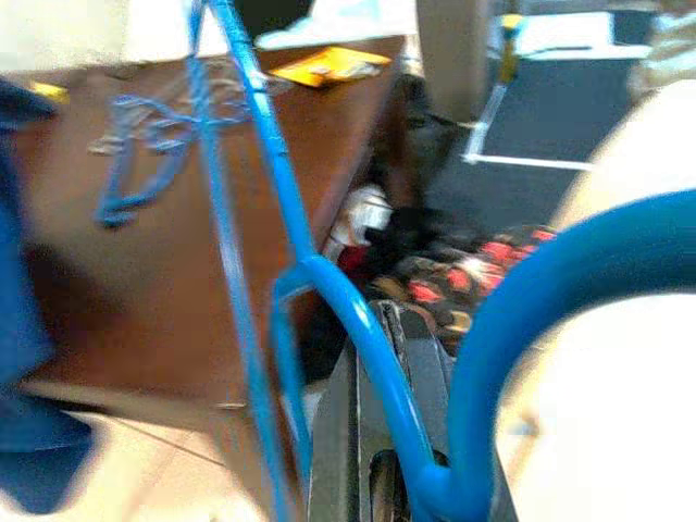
How far is point x=151, y=78 from where the picture was taken?
(1) 81.3 cm (2) 177.4 cm
=> 1
Give me the depth of point x=199, y=347.
(1) 43.7 cm (2) 26.6 cm
=> 2
What's the extra depth of point x=164, y=116 beyond point x=361, y=349?
(1) 25.8 cm (2) 53.5 cm
=> 2
Need depth of point x=385, y=82 from the camera.
(1) 59.3 cm (2) 98.5 cm
=> 1
What distance is point x=463, y=285 from the camera at?
(1) 49.2 cm (2) 33.7 cm (3) 104.9 cm (4) 71.9 cm
=> 1
